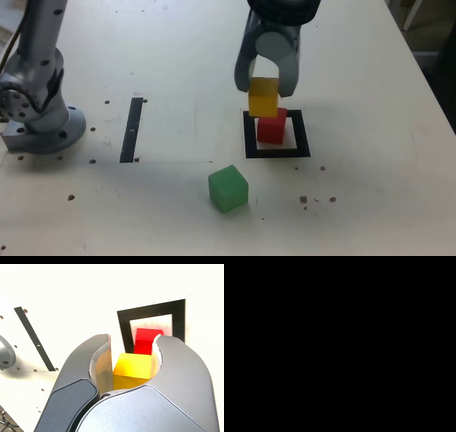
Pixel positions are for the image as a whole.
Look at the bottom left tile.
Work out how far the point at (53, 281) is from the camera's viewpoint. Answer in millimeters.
213 mm
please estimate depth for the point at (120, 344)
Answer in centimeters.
24.2 cm
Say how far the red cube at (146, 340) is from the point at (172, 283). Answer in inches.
3.2 in
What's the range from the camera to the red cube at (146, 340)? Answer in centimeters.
18.9 cm
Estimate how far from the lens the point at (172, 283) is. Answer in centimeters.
17.9 cm
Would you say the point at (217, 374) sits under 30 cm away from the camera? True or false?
true
